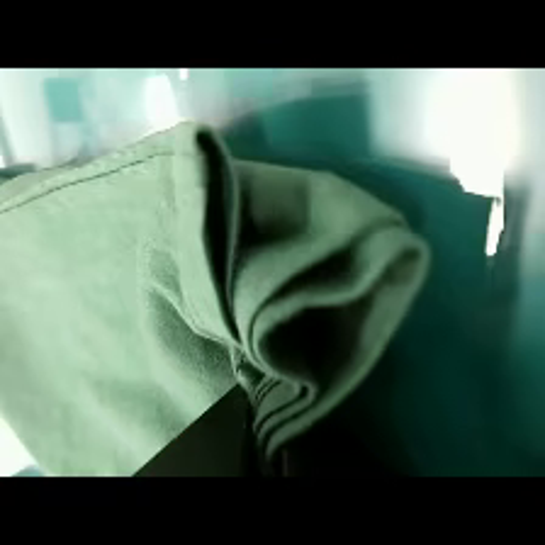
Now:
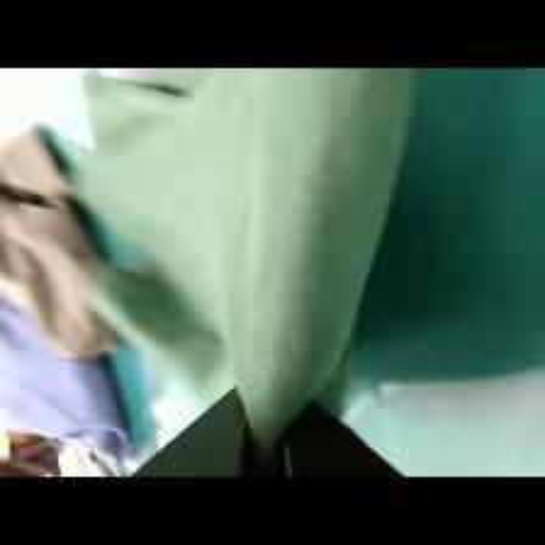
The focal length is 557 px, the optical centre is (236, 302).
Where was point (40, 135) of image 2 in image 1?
out of view
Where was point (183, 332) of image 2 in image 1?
out of view
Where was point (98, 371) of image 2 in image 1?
out of view
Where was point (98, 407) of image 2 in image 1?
out of view
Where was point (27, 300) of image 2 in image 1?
out of view
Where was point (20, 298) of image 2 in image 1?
out of view
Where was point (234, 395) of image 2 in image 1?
on the gripper
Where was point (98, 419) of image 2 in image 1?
out of view
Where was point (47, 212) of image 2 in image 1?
out of view
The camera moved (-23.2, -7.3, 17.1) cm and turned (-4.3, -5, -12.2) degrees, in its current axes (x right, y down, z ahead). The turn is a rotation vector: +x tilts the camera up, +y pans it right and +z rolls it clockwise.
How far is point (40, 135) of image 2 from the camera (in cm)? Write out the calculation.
Same point in image 1: out of view, so can't triangulate
Estimated depth ≈ 45.4 cm
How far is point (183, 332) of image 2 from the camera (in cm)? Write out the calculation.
Same point in image 1: out of view, so can't triangulate
Estimated depth ≈ 39.0 cm
